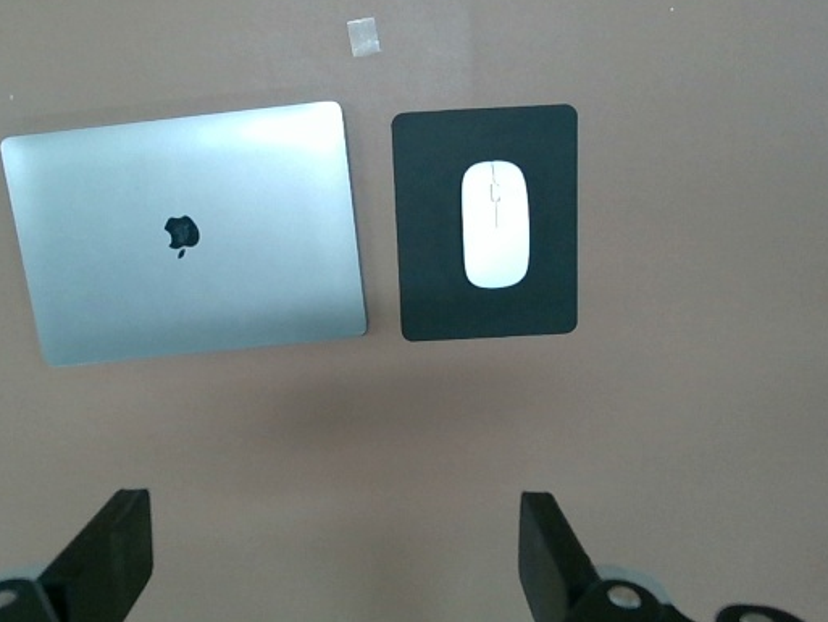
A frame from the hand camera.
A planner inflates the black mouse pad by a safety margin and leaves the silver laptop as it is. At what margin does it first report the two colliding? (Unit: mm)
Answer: About 33 mm.
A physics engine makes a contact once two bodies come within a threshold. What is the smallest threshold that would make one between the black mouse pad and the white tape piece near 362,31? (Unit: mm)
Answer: About 56 mm.
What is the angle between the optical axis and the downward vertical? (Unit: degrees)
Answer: About 14°.
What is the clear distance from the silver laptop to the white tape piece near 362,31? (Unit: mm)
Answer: About 44 mm.
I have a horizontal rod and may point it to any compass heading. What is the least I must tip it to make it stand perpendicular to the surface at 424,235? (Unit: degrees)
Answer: About 90°.
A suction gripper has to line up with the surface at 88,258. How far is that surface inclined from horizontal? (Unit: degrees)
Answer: About 2°.
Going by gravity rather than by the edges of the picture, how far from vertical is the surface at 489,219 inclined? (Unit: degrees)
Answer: About 90°.
